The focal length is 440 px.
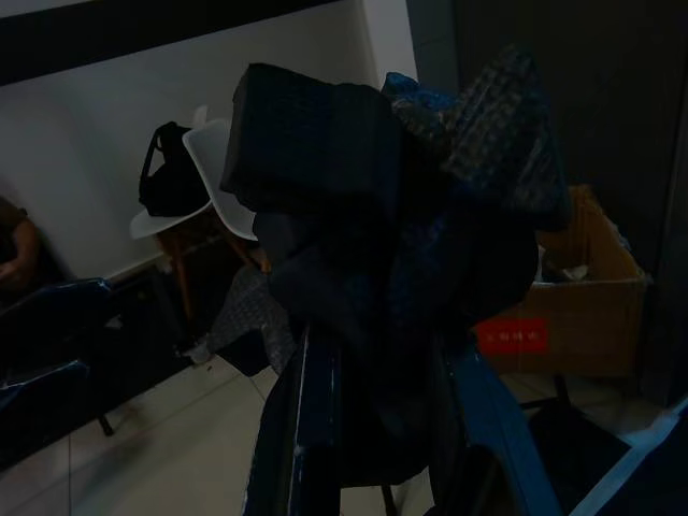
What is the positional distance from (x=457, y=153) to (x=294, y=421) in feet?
0.185

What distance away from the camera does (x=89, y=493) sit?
114.6 centimetres

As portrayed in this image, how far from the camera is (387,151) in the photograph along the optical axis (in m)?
0.084

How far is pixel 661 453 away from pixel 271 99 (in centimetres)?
106.4

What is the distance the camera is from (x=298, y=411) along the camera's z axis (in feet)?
0.229

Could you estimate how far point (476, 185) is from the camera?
81mm

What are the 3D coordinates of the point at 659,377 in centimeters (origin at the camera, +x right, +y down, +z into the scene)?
(61.1, 24.3, 83.8)

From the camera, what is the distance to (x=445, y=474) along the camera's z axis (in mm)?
75

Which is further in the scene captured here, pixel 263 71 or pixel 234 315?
pixel 234 315

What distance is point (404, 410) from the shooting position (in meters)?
0.086

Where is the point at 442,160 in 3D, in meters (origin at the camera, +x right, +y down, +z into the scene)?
(0.019, -0.018, 0.085)

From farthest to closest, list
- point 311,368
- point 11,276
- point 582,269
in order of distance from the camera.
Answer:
point 11,276, point 582,269, point 311,368

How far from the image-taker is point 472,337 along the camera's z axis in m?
0.087

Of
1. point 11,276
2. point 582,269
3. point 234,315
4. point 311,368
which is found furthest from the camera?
point 11,276

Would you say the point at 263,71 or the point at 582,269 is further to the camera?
the point at 582,269

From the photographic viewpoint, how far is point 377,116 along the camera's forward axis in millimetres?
82

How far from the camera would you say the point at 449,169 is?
84 millimetres

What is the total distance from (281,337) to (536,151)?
0.234 ft

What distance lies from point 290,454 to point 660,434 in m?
1.018

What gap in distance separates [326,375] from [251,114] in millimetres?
49

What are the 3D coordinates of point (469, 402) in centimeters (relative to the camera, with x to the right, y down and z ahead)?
(2.1, 2.5, 7.1)

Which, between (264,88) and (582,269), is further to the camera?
(582,269)

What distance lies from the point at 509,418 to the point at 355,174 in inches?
1.92
